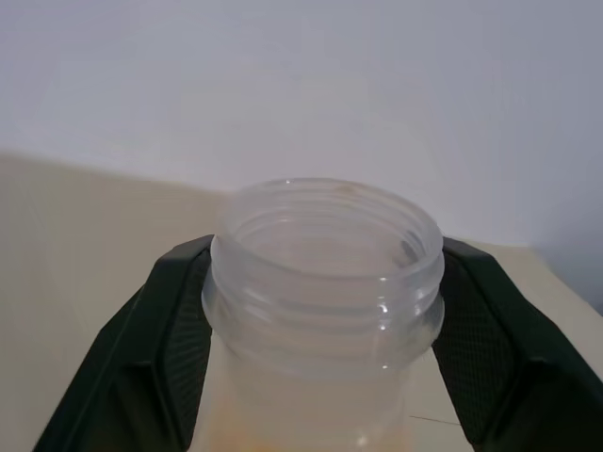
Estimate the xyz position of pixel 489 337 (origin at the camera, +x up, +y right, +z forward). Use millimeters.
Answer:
(-19, 33, 64)

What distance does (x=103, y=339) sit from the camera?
60mm

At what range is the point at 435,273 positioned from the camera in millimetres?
73

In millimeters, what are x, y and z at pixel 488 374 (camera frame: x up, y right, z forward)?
(-26, 34, 65)

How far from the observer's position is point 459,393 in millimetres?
72

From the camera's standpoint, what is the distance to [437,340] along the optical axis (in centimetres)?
7.7

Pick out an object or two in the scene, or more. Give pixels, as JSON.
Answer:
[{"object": "clear wide-mouthed vessel", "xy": [326, 282]}]

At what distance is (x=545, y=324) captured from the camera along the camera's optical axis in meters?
0.062

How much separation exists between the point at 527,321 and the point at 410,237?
0.030m

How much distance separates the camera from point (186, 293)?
0.067 metres

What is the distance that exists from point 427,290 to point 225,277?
0.039 metres

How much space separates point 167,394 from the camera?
0.061 metres

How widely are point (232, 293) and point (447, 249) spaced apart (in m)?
0.046

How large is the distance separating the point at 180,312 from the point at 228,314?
0.42 inches

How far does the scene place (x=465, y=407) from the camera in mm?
70
